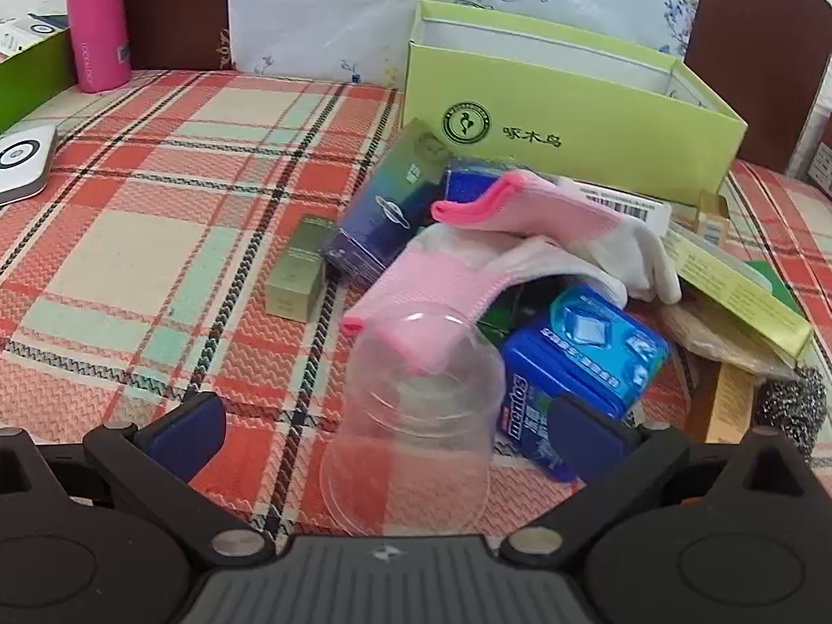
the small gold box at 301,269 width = 1.1 inches
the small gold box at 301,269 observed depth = 9.9 inches
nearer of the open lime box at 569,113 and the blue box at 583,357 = The blue box
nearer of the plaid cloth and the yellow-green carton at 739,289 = The yellow-green carton
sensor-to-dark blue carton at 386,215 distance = 10.8 inches
